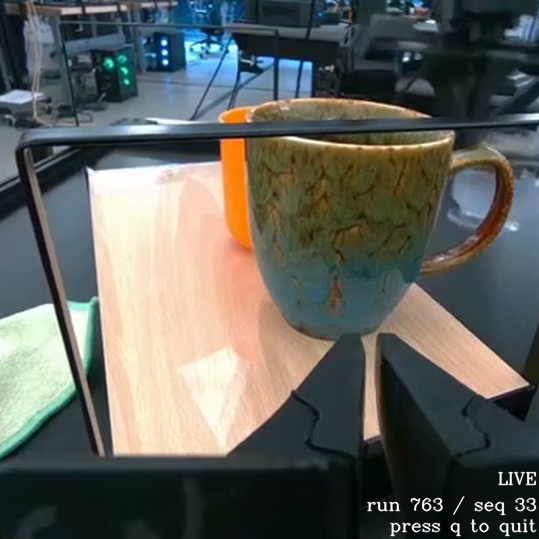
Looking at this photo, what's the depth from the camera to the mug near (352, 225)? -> 8.6 in.
